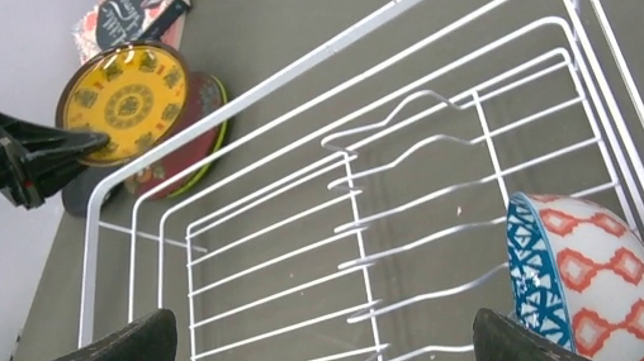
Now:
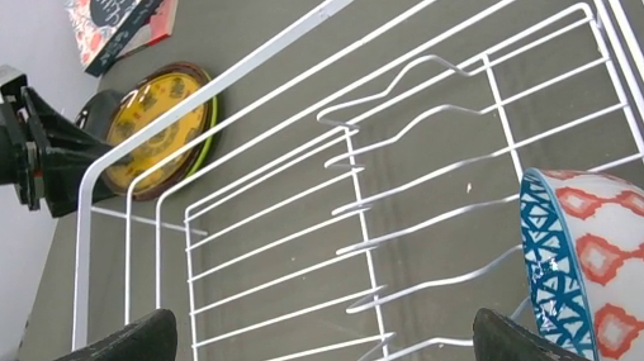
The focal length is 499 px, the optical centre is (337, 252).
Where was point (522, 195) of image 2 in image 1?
[509, 217]
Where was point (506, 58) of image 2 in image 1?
[494, 95]
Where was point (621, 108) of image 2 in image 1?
[596, 142]
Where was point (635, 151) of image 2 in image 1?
[608, 180]
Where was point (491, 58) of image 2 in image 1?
[480, 94]
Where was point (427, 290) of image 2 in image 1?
[420, 303]
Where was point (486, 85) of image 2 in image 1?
[475, 118]
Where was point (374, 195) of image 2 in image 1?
[371, 216]
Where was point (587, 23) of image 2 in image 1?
[566, 66]
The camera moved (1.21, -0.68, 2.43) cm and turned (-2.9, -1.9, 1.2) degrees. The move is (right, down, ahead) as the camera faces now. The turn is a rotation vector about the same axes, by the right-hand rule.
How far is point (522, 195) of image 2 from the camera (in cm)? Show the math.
In image 1: (509, 217)
Lens distortion: small
Corrected for the turn = (509, 217) rotated by (2.9, 1.9, -1.2) degrees = (528, 187)
Shift in y = 187 - 195 = -8 px, too small to triangulate
Depth by eye: about 23.3 cm
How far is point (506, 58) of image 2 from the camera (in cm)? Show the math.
In image 1: (494, 95)
Lens distortion: small
Corrected for the turn = (494, 95) rotated by (2.9, 1.9, -1.2) degrees = (512, 61)
Shift in x = 512 - 506 = 6 px, too small to triangulate
Depth by eye: about 33.5 cm
